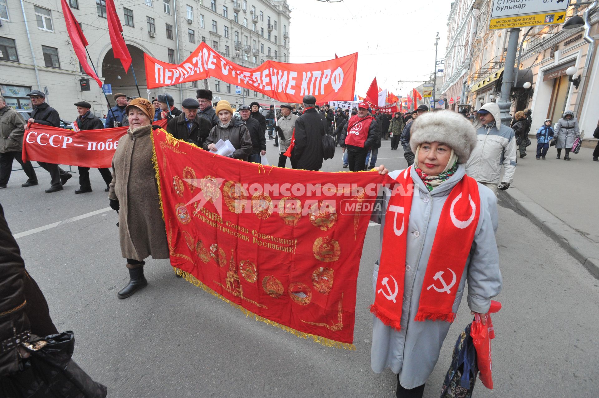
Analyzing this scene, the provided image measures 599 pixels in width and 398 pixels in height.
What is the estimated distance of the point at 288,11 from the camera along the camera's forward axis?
64688 millimetres

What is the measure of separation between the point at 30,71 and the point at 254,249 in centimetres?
3226

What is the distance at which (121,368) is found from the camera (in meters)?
2.16

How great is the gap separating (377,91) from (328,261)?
7.38 metres

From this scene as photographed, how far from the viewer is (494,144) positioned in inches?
149

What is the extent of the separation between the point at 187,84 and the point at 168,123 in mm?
38819

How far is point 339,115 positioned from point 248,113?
1082 centimetres

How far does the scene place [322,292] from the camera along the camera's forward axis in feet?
7.05

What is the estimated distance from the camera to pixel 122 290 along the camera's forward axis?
3.03 metres

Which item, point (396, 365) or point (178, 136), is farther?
point (178, 136)

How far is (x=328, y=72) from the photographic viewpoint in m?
6.70

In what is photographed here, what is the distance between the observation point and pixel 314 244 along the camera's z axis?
83.5 inches

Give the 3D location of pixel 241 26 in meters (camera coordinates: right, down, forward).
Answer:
(-9.69, -29.00, 50.84)

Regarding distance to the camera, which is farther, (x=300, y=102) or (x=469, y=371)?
(x=300, y=102)

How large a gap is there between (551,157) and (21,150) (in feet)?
54.4

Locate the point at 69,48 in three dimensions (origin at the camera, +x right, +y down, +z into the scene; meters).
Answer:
(-20.09, -13.16, 26.50)

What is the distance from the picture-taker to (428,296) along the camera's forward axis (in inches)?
64.7

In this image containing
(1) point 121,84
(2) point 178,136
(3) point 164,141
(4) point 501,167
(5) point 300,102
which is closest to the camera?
(3) point 164,141

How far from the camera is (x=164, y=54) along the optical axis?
3691cm

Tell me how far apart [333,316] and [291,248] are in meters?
0.56

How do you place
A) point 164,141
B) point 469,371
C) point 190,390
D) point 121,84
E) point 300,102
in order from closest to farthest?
point 469,371 → point 190,390 → point 164,141 → point 300,102 → point 121,84

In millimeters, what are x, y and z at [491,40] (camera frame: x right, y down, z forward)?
(18158, -15016, 28703)
